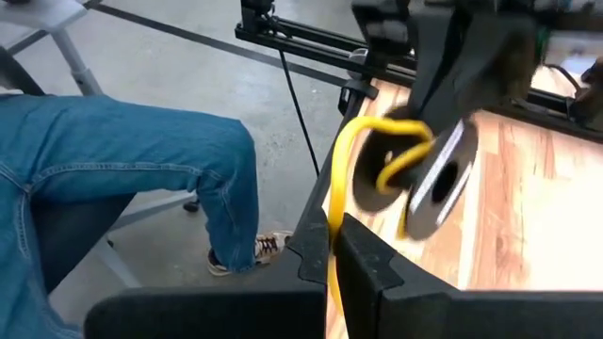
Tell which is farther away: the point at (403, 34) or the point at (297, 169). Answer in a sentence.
The point at (297, 169) is farther.
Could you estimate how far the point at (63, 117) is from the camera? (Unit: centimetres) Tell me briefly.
58.9 centimetres.
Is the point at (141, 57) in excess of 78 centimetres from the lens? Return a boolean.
True
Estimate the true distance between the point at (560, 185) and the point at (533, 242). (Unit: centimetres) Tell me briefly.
Around 12.0 centimetres.
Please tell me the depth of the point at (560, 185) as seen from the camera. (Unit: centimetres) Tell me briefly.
45.1 centimetres.
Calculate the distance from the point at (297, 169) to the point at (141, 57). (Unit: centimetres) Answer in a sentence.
My estimate is 114.5 centimetres.
